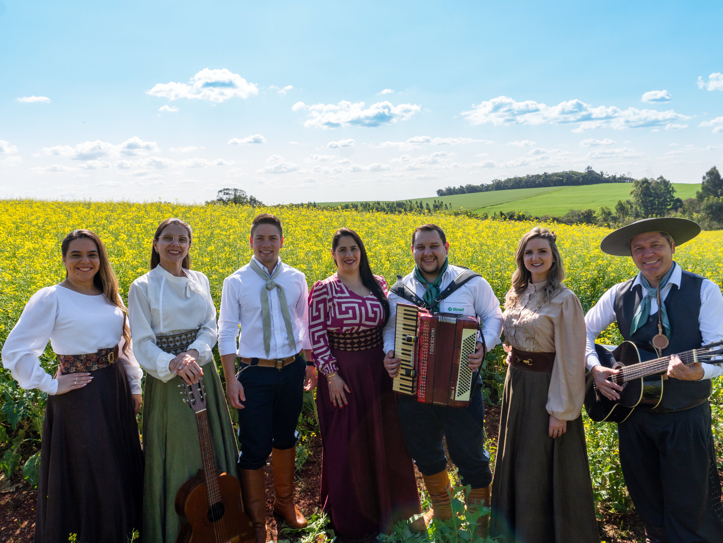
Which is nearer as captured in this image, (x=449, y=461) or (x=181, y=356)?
(x=181, y=356)

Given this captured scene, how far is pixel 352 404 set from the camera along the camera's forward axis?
3407 mm

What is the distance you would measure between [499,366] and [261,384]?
415 centimetres

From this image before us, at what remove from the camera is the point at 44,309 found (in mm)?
2889

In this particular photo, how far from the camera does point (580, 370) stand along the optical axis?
9.47ft

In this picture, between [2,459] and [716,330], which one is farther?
[2,459]

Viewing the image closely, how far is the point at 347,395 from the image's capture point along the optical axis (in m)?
3.41

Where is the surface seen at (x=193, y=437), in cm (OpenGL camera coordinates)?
(-122, -120, -312)

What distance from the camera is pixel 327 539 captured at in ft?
11.3

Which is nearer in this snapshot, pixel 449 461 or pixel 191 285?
pixel 191 285

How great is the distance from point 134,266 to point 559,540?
626cm

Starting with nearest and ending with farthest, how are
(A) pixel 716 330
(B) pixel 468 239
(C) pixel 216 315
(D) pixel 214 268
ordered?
(A) pixel 716 330 → (C) pixel 216 315 → (D) pixel 214 268 → (B) pixel 468 239

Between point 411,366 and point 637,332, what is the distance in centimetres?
164

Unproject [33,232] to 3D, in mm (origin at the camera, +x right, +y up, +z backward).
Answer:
(-8394, 994, -11031)

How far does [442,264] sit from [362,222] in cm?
1196

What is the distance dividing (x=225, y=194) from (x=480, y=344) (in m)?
20.3

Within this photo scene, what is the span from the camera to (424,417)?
3.33 metres

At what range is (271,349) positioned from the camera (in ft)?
11.2

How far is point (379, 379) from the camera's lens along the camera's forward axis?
136 inches

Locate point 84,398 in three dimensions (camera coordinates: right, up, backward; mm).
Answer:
(-1901, -874, -2957)

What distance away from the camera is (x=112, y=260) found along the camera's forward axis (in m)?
6.67

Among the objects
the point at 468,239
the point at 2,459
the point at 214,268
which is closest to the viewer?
the point at 2,459

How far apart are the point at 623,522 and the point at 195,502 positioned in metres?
3.49
